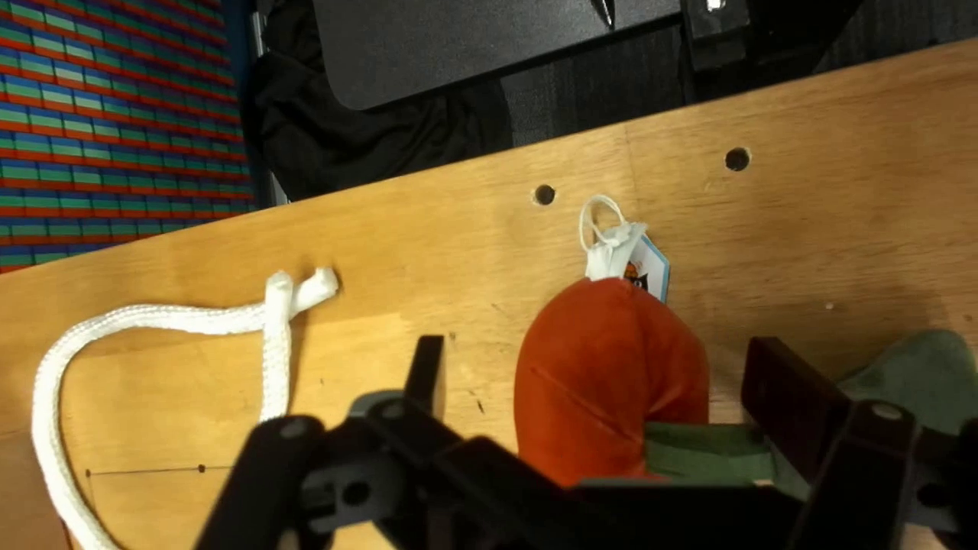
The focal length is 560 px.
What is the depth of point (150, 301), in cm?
35.1
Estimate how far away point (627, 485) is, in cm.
9.7
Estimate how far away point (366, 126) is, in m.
1.328
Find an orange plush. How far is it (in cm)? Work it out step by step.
Pixel: (604, 344)
Opposite edges: (514, 382), (709, 382)
Apparent size = 709 - 514 = 195 px
Real size ≈ 6.5 cm
Depth = focal length * real size / apparent size = 560 * 6.5 / 195 = 18.7 cm
